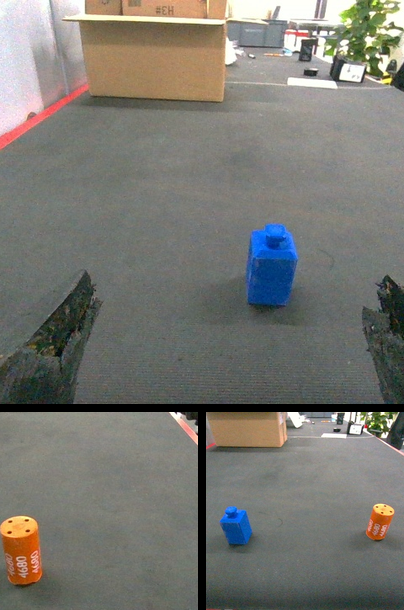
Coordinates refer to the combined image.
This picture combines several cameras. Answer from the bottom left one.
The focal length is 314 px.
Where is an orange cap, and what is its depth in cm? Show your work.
Pixel: (21, 549)
Opposite edges: (16, 516), (28, 584)
Apparent size = sqrt((28 - 16)**2 + (584 - 516)**2) = 69 px
Real size ~ 8.8 cm
Depth = focal length * real size / apparent size = 314 * 8.8 / 69 = 40.0 cm
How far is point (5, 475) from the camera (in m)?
0.703
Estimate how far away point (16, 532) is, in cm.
36.7
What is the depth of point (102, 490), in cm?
64.6
